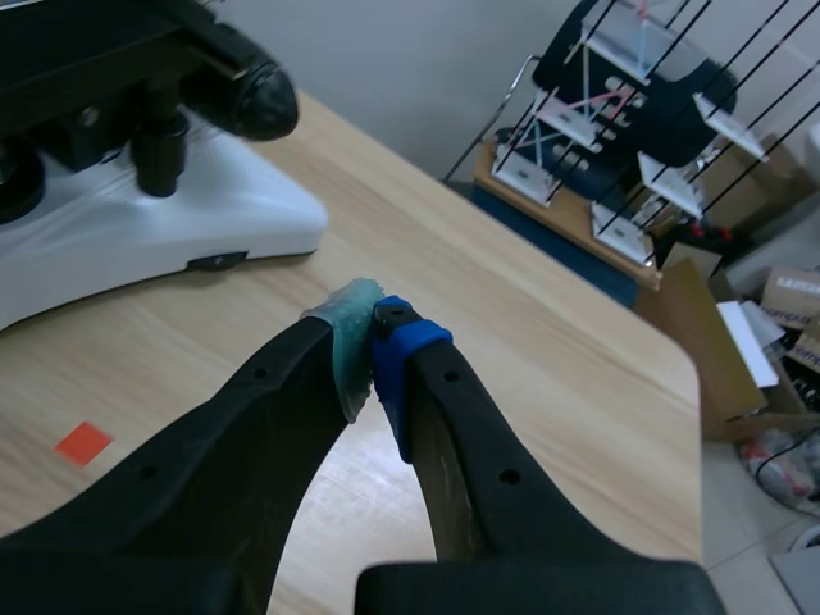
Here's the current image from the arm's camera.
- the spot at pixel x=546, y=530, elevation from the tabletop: 0.265 m
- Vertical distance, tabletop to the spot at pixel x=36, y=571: 0.256 m
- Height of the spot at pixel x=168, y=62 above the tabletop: 0.173 m
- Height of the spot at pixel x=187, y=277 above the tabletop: 0.000 m
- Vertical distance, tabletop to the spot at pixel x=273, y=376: 0.233 m
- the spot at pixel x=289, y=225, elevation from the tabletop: 0.039 m
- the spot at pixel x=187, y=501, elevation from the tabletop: 0.243 m
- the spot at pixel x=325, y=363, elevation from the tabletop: 0.224 m
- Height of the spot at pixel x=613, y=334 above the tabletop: 0.000 m
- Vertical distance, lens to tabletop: 0.315 m
